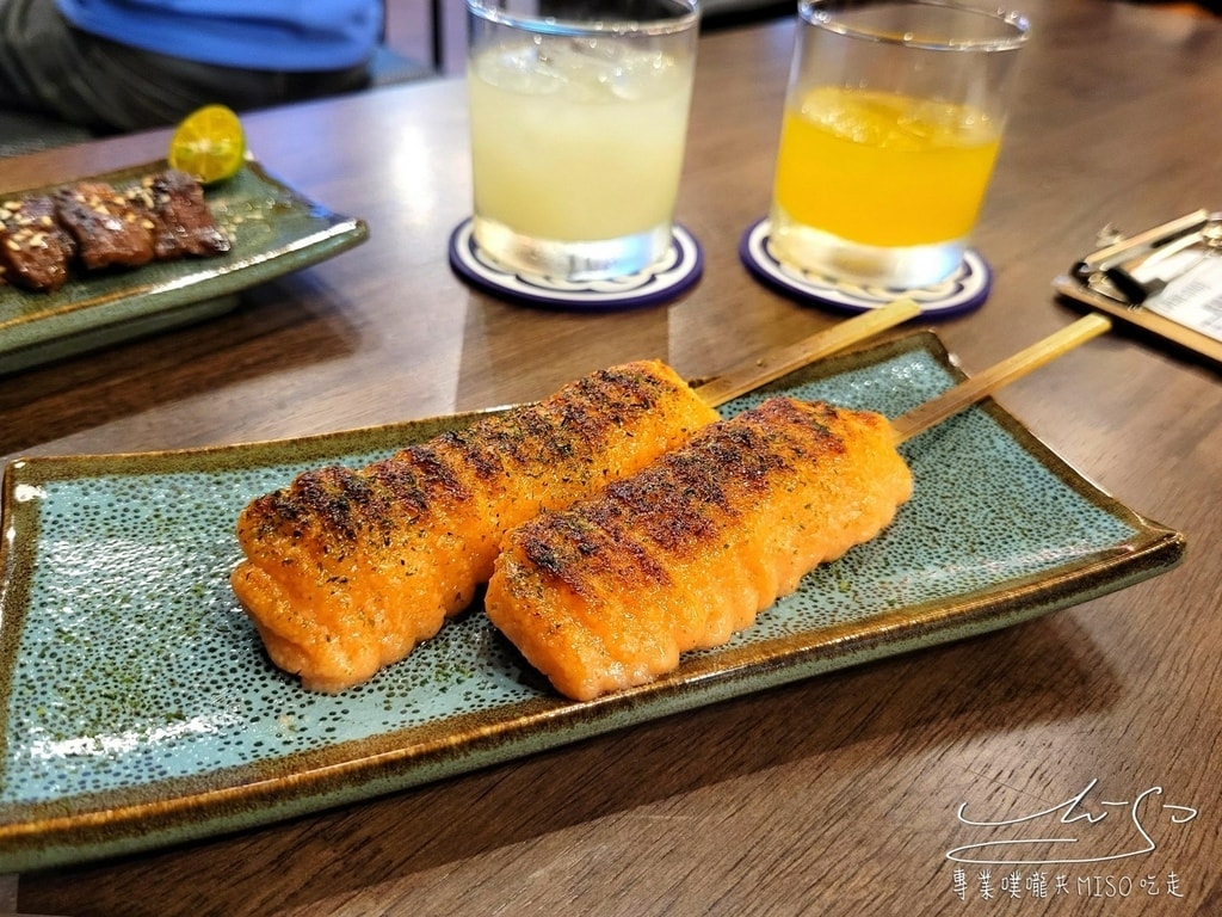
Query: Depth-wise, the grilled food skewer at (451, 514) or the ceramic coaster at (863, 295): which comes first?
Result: The grilled food skewer.
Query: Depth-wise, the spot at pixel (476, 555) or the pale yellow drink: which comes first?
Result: The spot at pixel (476, 555).
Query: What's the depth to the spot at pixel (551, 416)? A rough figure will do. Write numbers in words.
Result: Thirty-three centimetres.
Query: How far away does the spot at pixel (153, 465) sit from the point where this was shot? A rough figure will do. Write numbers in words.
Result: Thirty-three centimetres.
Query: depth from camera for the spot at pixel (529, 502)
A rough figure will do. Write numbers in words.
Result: Thirty-two centimetres.
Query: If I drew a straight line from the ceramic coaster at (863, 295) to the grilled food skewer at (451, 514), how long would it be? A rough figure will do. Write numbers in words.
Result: Twenty centimetres.
